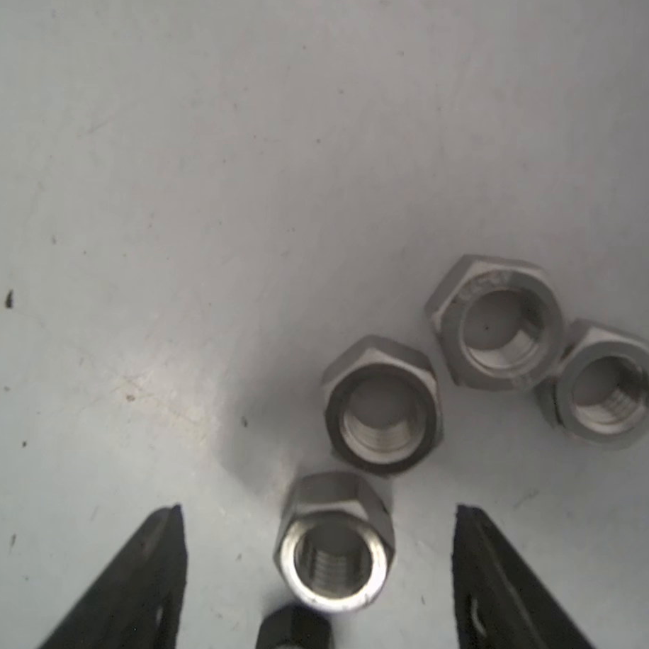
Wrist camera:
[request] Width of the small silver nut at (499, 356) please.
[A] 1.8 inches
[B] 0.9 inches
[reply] B
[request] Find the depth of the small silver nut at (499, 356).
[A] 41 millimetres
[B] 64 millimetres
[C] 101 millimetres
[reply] C
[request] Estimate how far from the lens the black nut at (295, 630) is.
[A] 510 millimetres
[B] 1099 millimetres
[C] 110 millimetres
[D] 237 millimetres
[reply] C
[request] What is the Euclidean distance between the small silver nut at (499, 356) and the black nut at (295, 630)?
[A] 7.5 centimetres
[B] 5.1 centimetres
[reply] A
